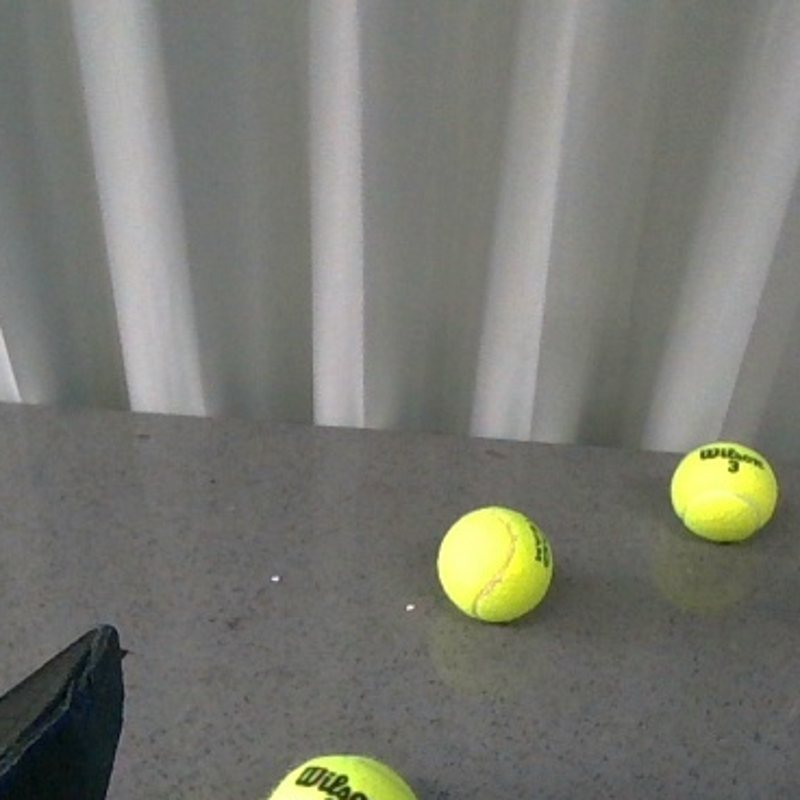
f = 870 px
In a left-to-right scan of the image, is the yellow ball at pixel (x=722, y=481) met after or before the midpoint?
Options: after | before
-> after
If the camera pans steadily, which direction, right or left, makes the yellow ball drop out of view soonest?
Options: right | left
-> left
